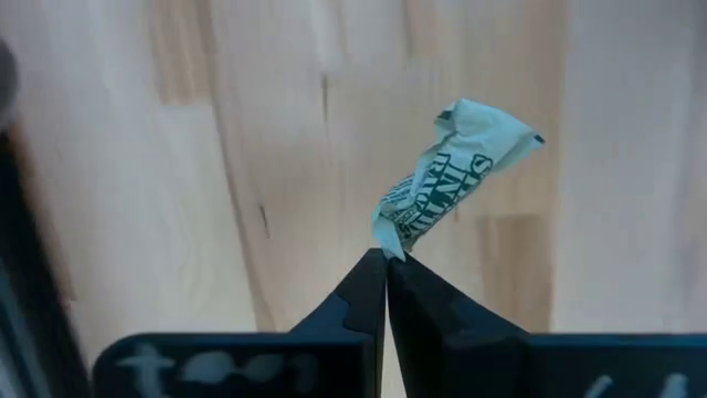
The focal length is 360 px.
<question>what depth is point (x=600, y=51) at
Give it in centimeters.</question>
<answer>It's roughly 12.2 centimeters from the lens.</answer>
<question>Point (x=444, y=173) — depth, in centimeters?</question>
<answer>Its depth is about 9.4 centimeters.</answer>
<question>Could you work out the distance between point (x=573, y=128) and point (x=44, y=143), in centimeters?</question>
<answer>Around 21.3 centimeters, point to point.</answer>
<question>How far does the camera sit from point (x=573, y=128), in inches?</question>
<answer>I'd estimate 5.1 inches.</answer>
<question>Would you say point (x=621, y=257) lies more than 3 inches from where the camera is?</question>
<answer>Yes.</answer>
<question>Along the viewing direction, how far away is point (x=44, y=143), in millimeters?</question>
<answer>Its depth is about 150 millimeters.</answer>
